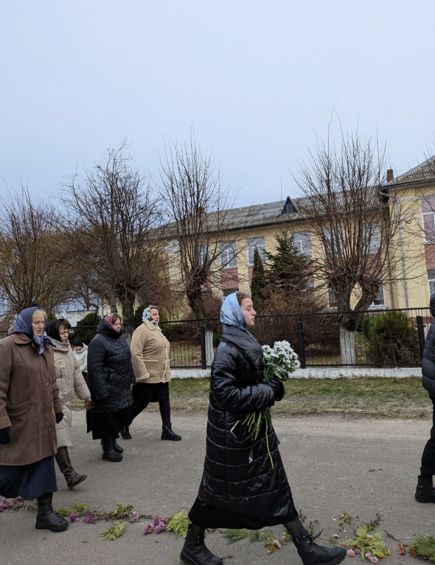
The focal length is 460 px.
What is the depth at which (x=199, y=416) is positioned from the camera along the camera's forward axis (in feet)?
28.2

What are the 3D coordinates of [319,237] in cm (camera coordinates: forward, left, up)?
(1370, -305, 133)

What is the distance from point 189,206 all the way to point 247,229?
16.2 meters

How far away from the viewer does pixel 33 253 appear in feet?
48.7

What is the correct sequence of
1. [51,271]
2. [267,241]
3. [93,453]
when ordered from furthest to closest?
[267,241] > [51,271] > [93,453]

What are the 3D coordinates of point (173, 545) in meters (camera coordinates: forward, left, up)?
(3.59, 0.34, -2.05)

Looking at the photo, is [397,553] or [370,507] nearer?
[397,553]

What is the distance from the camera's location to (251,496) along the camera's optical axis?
2984 millimetres

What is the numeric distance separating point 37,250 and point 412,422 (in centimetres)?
1225

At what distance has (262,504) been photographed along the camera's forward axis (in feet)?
9.77

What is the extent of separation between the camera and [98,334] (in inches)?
250

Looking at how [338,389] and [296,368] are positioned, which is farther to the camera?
[338,389]

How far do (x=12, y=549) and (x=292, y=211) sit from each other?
25.1 m

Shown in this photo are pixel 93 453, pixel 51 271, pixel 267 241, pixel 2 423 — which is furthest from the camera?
pixel 267 241

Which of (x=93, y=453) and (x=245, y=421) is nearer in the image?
(x=245, y=421)

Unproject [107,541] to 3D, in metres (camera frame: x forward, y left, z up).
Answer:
(3.71, 0.89, -2.09)

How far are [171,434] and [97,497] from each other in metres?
2.20

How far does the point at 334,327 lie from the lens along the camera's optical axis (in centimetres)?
1277

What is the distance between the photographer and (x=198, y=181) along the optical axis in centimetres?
1510

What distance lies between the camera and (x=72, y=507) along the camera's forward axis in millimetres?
4430

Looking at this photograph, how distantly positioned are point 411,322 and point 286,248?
9.13 metres

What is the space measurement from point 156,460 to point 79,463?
104cm

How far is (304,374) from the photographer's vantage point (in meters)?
12.1
